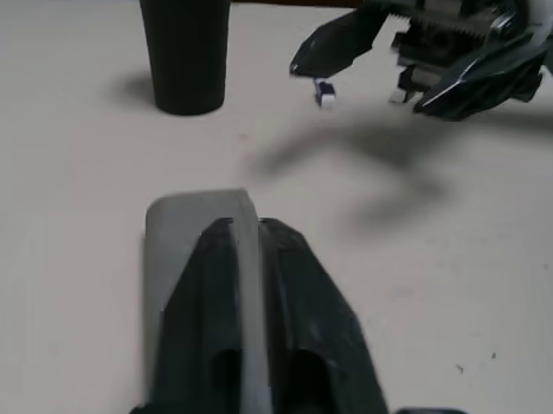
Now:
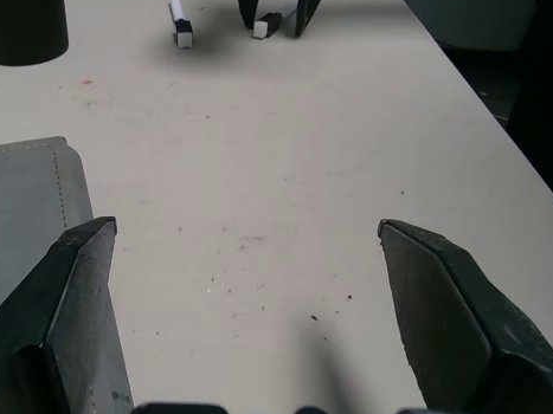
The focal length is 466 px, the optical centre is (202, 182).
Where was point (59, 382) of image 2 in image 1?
on the gripper
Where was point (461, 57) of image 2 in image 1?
out of view
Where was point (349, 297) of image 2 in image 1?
[495, 358]
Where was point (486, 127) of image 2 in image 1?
out of view
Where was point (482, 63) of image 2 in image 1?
out of view
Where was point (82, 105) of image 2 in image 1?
[242, 158]
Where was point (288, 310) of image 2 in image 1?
[438, 361]
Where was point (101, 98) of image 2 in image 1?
[258, 153]
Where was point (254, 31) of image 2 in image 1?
[392, 96]
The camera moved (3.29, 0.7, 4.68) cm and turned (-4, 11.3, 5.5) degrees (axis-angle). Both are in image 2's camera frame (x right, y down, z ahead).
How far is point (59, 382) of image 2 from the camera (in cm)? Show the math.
Match in image 1: it moves with the camera, so can't triangulate
Estimated depth ≈ 7.7 cm
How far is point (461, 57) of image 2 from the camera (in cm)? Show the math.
Match in image 1: out of view, so can't triangulate
Estimated depth ≈ 196.8 cm
